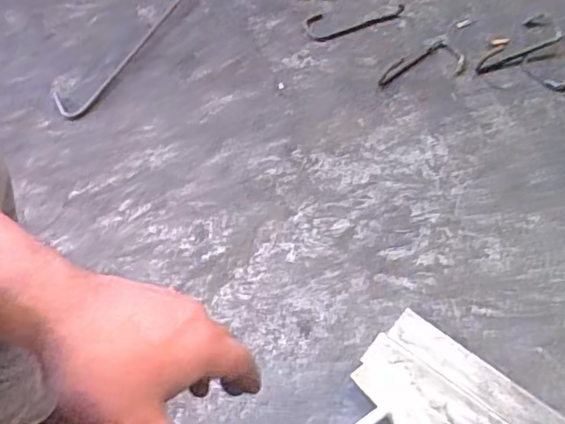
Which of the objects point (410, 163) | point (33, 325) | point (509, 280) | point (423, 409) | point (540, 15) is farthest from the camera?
point (540, 15)

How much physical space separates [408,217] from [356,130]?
6.98 inches

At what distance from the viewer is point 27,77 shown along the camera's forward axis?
1018 mm

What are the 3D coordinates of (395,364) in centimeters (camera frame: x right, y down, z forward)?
(14.5, 19.7, 74.9)

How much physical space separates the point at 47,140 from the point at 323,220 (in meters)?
0.47

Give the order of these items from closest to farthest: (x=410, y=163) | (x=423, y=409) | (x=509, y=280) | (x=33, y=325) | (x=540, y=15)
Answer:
1. (x=33, y=325)
2. (x=423, y=409)
3. (x=509, y=280)
4. (x=410, y=163)
5. (x=540, y=15)

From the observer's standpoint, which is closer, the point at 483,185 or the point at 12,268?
the point at 12,268

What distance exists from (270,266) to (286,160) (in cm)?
18.1

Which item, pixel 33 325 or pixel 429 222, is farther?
pixel 429 222

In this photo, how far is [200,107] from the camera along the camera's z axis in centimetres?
96.0

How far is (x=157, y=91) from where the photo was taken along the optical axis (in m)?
0.97

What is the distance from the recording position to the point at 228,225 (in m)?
0.86

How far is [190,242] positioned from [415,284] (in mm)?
329

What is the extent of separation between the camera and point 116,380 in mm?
307

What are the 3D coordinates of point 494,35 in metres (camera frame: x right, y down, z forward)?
(0.372, -0.310, 1.022)

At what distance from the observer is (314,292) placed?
813 mm

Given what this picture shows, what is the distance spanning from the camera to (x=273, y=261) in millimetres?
838

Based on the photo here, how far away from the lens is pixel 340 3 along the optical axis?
1060mm

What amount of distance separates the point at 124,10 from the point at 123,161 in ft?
1.08

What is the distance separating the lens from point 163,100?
968mm

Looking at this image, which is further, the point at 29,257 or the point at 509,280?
the point at 509,280

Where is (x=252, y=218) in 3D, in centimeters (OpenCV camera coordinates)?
(-4.4, 1.0, 86.7)

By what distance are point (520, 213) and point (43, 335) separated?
29.12 inches
